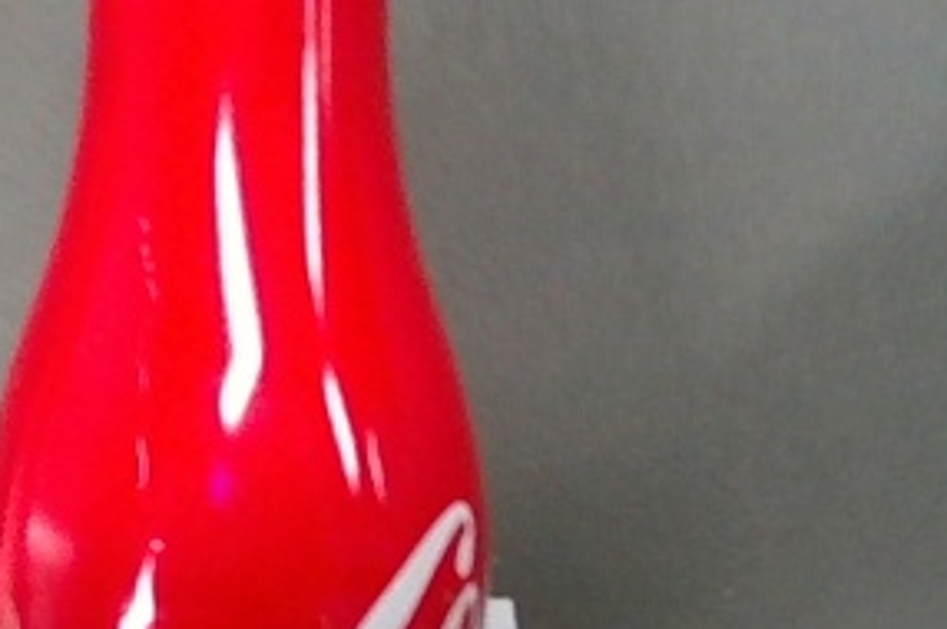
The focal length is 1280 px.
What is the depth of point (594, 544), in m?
0.174
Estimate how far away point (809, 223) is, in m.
0.165
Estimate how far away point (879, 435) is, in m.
0.170
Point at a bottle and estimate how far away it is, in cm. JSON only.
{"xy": [233, 534], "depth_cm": 9.7}
